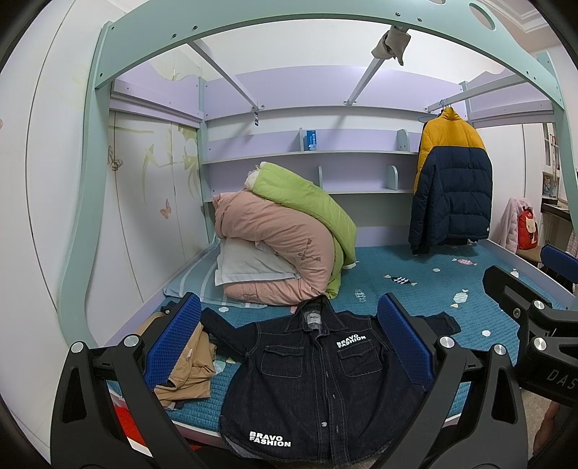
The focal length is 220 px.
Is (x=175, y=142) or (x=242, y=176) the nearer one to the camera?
(x=175, y=142)

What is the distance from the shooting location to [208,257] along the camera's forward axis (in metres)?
1.17

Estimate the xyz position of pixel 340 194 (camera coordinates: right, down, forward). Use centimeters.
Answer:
(32.1, -23.9, 134.8)

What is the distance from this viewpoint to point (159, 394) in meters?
0.36

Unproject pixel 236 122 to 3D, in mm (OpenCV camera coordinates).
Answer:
(-344, -723, 1289)

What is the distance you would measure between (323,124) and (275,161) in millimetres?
387

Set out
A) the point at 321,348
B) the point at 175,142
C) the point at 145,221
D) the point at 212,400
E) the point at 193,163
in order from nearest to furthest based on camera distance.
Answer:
the point at 212,400
the point at 321,348
the point at 145,221
the point at 175,142
the point at 193,163

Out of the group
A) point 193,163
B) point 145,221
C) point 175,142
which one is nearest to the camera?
point 145,221

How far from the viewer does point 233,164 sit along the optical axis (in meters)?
1.34

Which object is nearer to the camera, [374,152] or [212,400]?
[212,400]

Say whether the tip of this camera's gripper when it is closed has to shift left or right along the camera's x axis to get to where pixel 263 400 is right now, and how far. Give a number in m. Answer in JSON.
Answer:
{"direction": "left", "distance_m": 0.065}

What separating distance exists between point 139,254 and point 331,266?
0.80 metres

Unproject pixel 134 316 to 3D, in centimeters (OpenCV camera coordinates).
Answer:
(-61.2, 33.0, 67.5)

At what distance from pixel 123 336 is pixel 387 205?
5.190 ft

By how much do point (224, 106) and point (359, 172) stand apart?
3.162ft

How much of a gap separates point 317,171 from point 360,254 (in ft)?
1.89

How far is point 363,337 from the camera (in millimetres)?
651

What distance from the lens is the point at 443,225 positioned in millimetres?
1029

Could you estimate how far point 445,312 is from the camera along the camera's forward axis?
690 mm

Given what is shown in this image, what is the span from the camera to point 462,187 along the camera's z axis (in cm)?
94.9

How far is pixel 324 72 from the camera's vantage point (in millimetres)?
1115

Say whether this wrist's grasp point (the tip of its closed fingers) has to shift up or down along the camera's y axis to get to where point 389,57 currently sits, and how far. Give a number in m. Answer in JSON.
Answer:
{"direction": "up", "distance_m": 0.557}

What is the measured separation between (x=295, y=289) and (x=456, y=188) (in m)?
1.03

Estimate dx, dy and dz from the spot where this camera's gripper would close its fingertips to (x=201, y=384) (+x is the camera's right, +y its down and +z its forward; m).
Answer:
(-0.218, 0.343, 0.300)

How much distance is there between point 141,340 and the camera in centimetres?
6.7

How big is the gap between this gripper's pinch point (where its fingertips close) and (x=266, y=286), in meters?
0.77
